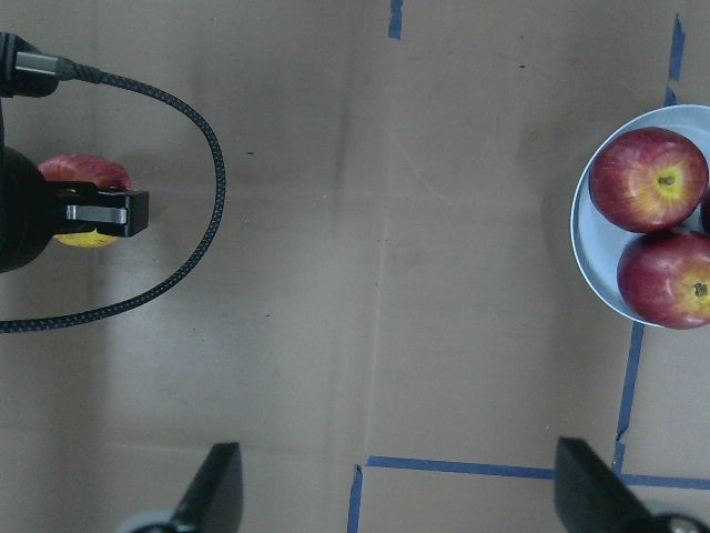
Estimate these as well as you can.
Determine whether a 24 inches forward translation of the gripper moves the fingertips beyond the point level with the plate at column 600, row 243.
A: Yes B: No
A
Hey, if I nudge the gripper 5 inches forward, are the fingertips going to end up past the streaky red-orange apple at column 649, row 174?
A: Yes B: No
B
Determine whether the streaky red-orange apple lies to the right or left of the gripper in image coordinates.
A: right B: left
A
